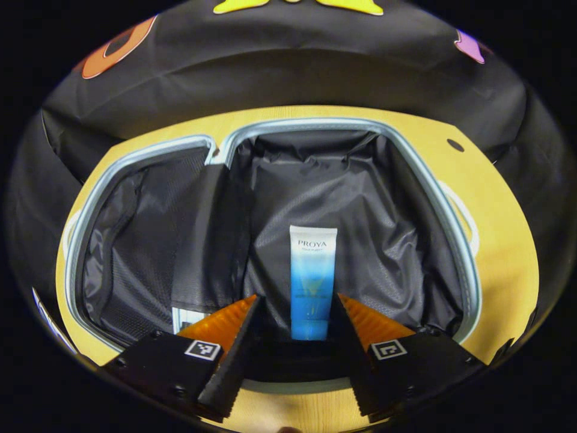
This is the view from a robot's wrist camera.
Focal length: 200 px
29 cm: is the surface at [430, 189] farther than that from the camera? No.
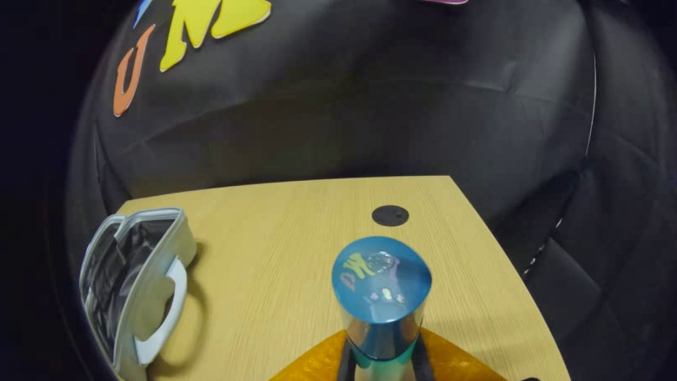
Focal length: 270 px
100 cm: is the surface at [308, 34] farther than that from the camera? No.
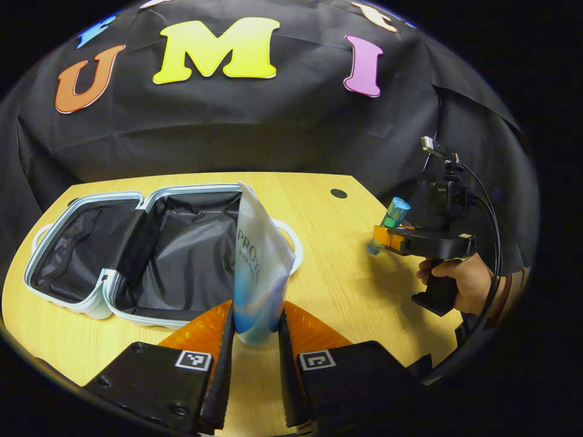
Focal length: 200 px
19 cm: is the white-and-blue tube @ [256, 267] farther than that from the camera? No.
